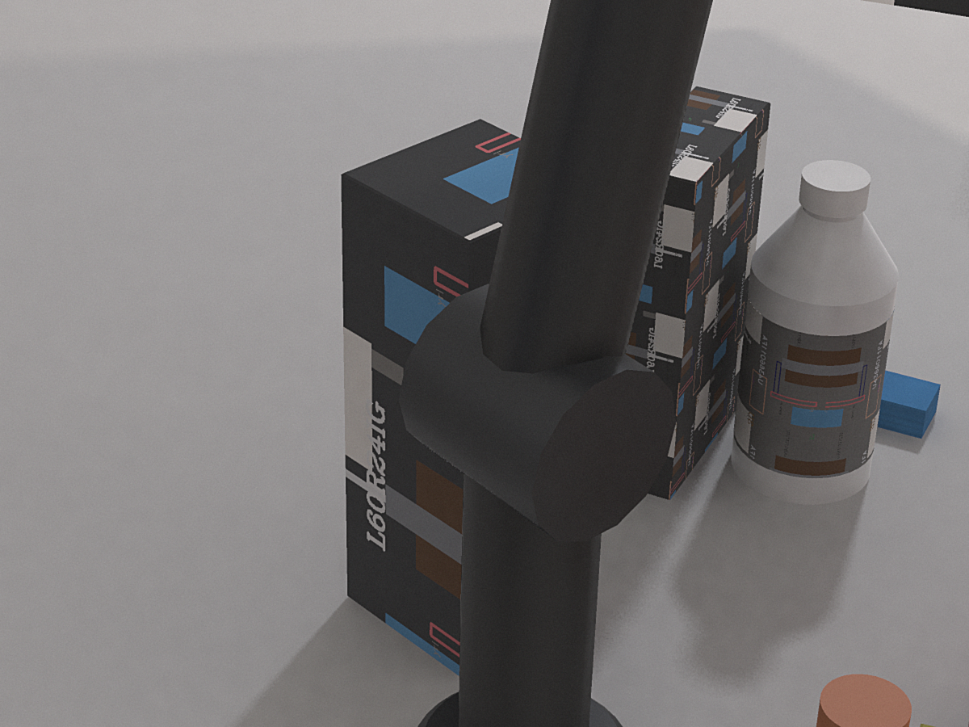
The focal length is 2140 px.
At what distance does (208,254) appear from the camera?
1.18 metres

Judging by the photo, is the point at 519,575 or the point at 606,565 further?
the point at 606,565

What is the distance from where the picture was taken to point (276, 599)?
92.3 centimetres

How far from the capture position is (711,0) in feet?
2.16

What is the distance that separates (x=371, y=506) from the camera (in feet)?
2.90

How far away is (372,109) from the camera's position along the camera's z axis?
133.5cm

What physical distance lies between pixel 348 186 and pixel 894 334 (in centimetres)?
41.0

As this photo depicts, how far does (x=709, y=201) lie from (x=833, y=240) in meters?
0.06

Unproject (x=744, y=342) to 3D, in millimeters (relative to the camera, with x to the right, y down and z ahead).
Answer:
(119, -9, 979)

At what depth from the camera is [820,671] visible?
2.924 feet

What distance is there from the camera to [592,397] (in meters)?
0.68

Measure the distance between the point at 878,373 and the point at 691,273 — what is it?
107mm

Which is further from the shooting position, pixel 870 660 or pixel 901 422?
pixel 901 422

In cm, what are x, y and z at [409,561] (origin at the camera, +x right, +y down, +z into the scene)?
(-3.1, 8.2, 87.9)

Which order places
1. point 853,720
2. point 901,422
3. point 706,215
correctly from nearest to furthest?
1. point 853,720
2. point 706,215
3. point 901,422

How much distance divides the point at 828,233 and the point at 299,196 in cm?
39.8

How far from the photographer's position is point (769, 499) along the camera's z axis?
99.4cm
